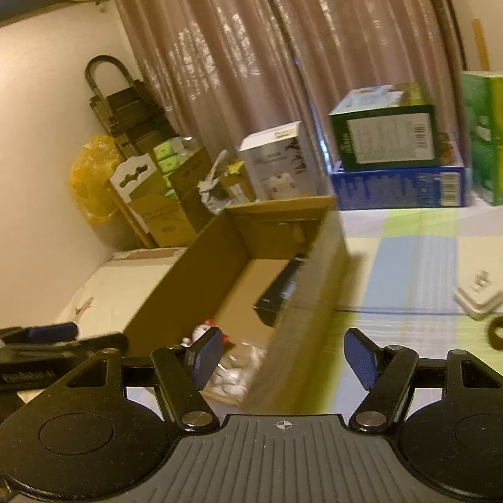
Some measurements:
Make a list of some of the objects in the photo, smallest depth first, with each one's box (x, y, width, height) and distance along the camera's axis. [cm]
clear plastic bag: [204, 341, 62, 64]; 36.1 cm
black box: [254, 254, 52, 73]; 41.0 cm
green box: [330, 83, 109, 88]; 45.6 cm
blue box: [331, 149, 136, 61]; 49.3 cm
open cardboard box: [124, 196, 224, 217]; 51.0 cm
white box: [239, 121, 80, 79]; 60.9 cm
yellow plastic bag: [69, 135, 54, 89]; 121.7 cm
open cardboard box: [118, 149, 95, 98]; 124.9 cm
green box: [153, 140, 22, 21]; 135.2 cm
green box: [158, 154, 23, 21]; 139.8 cm

